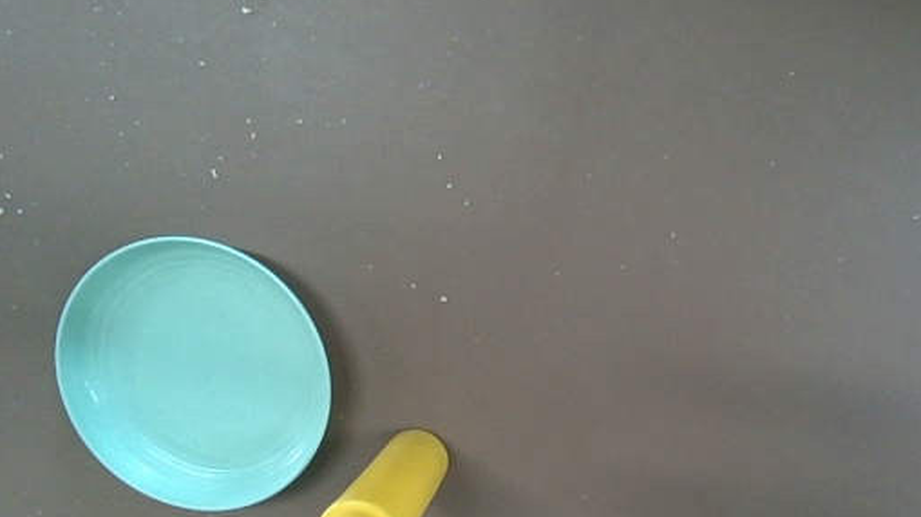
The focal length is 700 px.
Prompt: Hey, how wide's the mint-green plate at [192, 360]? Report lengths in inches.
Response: 7.7 in.

